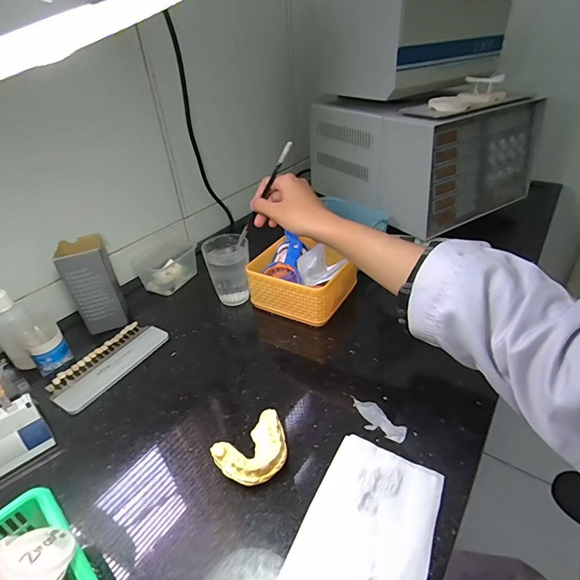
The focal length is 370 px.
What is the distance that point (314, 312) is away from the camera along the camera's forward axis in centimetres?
49.8

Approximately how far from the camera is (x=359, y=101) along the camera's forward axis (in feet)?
2.387

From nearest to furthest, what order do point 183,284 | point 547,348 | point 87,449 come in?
1. point 547,348
2. point 87,449
3. point 183,284

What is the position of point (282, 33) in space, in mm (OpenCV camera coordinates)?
(-17, -582, 834)

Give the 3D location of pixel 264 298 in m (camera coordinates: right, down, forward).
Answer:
(-0.037, 0.012, 0.534)

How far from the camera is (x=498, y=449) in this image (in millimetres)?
484

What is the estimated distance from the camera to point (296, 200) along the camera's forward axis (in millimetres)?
447

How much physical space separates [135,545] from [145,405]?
14.9cm

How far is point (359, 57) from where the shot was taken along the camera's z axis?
2.273 feet

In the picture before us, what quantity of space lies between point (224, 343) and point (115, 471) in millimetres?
196

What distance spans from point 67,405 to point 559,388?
0.478 m

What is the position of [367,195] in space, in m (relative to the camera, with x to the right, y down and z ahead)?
(0.160, -0.196, 0.767)

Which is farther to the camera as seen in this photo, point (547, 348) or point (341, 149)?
point (341, 149)

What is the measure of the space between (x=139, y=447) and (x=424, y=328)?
313 millimetres

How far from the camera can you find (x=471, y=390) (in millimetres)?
414

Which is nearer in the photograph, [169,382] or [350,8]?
[169,382]

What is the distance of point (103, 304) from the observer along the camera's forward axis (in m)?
0.539

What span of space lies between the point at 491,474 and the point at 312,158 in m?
0.710

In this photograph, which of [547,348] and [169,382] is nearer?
[547,348]

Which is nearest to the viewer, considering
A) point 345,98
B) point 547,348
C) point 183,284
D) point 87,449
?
point 547,348

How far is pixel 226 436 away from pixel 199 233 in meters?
0.508

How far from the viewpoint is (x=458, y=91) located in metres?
0.715

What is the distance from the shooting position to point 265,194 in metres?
0.500
